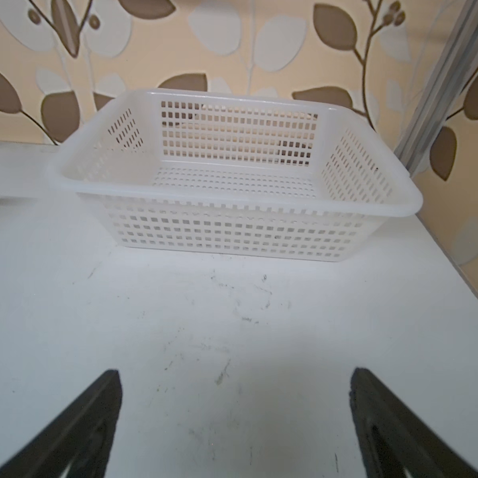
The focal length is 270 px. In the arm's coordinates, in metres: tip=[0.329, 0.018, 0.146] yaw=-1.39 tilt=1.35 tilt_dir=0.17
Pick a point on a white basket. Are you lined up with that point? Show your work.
White basket: pixel (196, 171)
Where the gripper would land if lowered vertically: (218, 475)
Error right in the image: about -0.055 m
Error up in the image: about 0.369 m
Image right, in the arm's axes = (cos(yaw), sin(yaw)) = (cos(-1.39), sin(-1.39)) = (0.180, -0.984)
Image up, in the arm's axes = (-sin(yaw), cos(yaw)) = (0.984, 0.180)
Move = error right * image right + error up * image up = -0.055 * (0.180, -0.984) + 0.369 * (0.984, 0.180) = (0.353, 0.121) m
Target = tip + move = (0.329, 0.018) + (0.353, 0.121) = (0.682, 0.139) m
Distance to move = sqrt(0.353^2 + 0.121^2) = 0.373 m
Lined up (within 0.02 m)? 0.373 >= 0.02, so no
